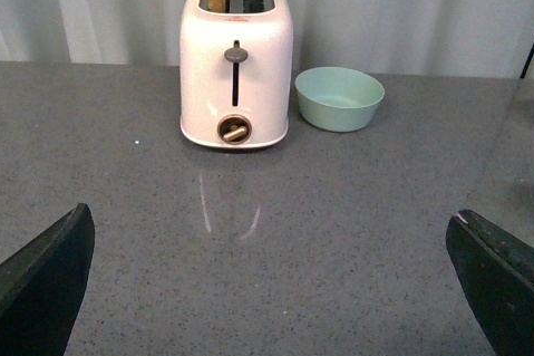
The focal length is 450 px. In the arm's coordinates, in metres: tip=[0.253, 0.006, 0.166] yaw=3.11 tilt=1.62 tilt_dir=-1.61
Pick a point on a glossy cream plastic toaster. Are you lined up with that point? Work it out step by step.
Glossy cream plastic toaster: pixel (235, 68)
Where the gripper would land if lowered straight down: below the image
Offset right in the image ≈ 0.005 m
Offset up in the image ≈ 0.365 m
Image right, in the arm's axes = (cos(yaw), sin(yaw)) = (cos(3.11), sin(3.11)) = (-1.000, 0.032)
Image up, in the arm's axes = (-sin(yaw), cos(yaw)) = (-0.032, -1.000)
Move = offset right × image right + offset up × image up = 0.005 × (-1.000, 0.032) + 0.365 × (-0.032, -1.000) = (-0.017, -0.365) m
Goal = tip + move = (0.253, 0.006) + (-0.017, -0.365) = (0.236, -0.359) m
Distance to move = √((-0.017)² + (-0.365)²) = 0.365 m
Lined up (within 0.02 m)? 0.365 ≥ 0.02, so no
